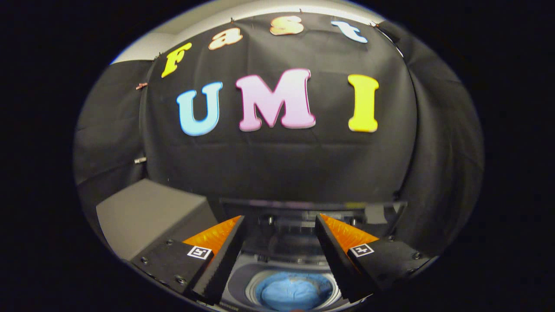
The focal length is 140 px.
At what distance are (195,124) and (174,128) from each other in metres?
0.226

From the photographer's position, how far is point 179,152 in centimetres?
77.3

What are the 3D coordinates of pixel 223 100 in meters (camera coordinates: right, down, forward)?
(-0.309, -0.352, 0.639)

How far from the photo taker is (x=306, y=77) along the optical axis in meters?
0.553

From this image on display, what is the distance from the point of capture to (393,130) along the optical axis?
0.561 meters

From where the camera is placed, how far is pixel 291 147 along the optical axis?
2.183 ft

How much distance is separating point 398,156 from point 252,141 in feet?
2.729

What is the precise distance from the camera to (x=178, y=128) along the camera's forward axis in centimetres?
72.1

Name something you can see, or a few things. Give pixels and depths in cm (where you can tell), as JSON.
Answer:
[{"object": "grey box", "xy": [147, 216]}, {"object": "black cloth wall", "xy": [282, 164], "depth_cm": 69.6}, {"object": "dark see-through lid", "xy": [299, 225]}, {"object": "small grey top-loading washing machine", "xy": [238, 281]}]

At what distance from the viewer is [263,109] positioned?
629 mm

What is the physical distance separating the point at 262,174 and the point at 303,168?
0.704 feet

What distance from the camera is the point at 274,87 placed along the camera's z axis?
0.590 metres

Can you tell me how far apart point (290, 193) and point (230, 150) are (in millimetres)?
418

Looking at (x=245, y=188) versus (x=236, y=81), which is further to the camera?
(x=245, y=188)

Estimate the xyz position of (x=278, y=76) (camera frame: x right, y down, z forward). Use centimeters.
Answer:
(-1.4, -45.8, 57.0)

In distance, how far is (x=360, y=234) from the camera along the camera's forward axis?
8.4 centimetres

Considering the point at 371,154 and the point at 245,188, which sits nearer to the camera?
the point at 371,154
